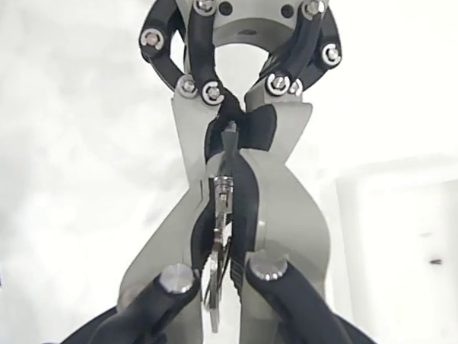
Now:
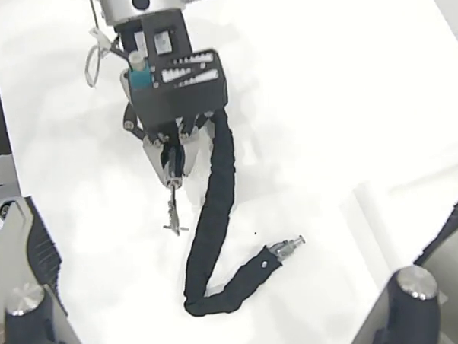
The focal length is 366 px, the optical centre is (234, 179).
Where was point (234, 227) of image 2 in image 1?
hidden
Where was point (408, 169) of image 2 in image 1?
[396, 177]
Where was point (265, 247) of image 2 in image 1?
hidden
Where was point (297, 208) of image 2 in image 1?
hidden
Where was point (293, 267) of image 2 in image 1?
hidden
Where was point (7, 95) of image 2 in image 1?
out of view
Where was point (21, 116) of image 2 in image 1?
out of view
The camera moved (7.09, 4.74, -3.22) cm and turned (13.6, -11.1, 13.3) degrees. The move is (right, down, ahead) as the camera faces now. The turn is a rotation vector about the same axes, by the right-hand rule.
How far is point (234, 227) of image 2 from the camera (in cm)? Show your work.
In image 1: hidden, so can't triangulate
Depth ≈ 43.6 cm
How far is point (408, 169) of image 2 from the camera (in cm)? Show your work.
In image 1: (396, 177)
Lens distortion: small
With the camera's turn undone = (396, 177) rotated by (-13.6, 11.1, -13.3) degrees = (498, 218)
Shift in x = 498 − 408 = 90 px
Pixels from centre = 498 − 234 = 264 px
Depth = (focal length × move right − pixels from centre × move ahead) / shift = (366 × 7.09 − 264 × (-3.22)) / 90 = (2594.94 − (-850.08)) / 90 = 3445.02 / 90 = 38.3 cm
